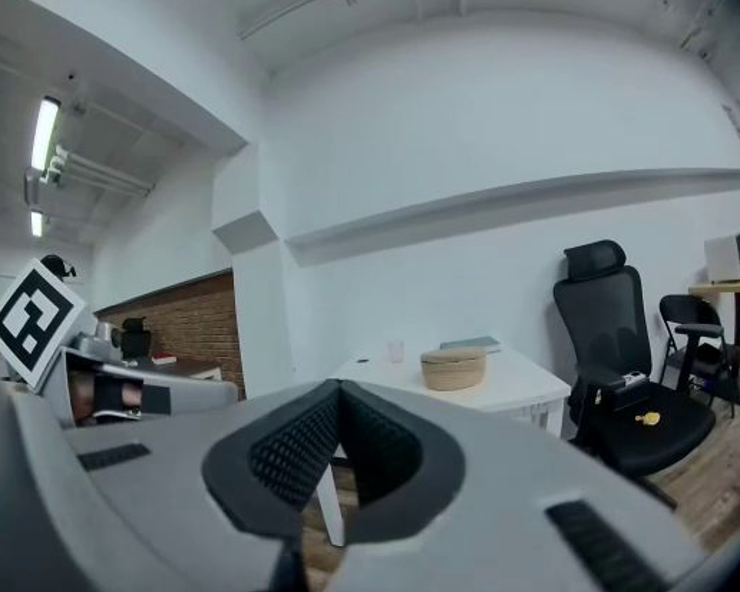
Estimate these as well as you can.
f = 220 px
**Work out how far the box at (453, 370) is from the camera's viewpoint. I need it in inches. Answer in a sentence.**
Looking through the camera, the box at (453, 370) is about 25.9 in away.

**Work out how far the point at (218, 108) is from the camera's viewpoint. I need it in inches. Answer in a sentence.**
Looking through the camera, the point at (218, 108) is about 32.3 in away.

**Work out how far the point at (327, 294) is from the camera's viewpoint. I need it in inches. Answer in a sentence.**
Looking through the camera, the point at (327, 294) is about 51.0 in away.

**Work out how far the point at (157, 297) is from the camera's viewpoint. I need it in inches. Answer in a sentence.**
Looking through the camera, the point at (157, 297) is about 73.7 in away.

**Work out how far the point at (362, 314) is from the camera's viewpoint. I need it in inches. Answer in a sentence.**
Looking through the camera, the point at (362, 314) is about 49.0 in away.

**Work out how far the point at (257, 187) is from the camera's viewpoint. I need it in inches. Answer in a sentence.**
Looking through the camera, the point at (257, 187) is about 40.7 in away.

